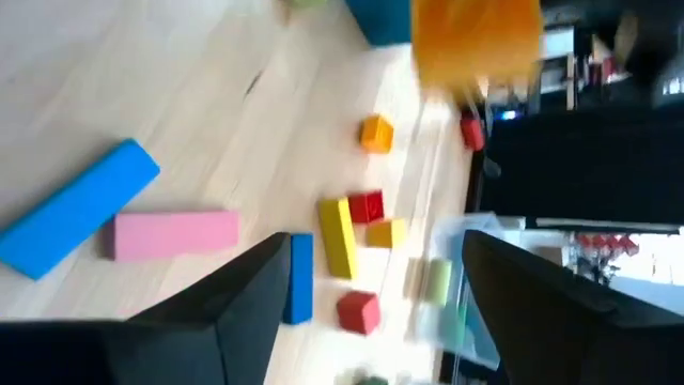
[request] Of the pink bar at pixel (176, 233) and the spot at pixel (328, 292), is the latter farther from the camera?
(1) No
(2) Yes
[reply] (2) Yes
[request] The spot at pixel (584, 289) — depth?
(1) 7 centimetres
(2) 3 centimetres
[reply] (1) 7 centimetres
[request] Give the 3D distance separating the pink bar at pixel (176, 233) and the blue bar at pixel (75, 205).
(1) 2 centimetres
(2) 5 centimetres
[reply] (2) 5 centimetres
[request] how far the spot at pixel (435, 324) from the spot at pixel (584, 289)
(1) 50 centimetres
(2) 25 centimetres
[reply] (1) 50 centimetres
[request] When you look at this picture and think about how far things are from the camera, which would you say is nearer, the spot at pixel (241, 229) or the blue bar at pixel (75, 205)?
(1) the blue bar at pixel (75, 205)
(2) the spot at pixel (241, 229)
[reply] (1) the blue bar at pixel (75, 205)
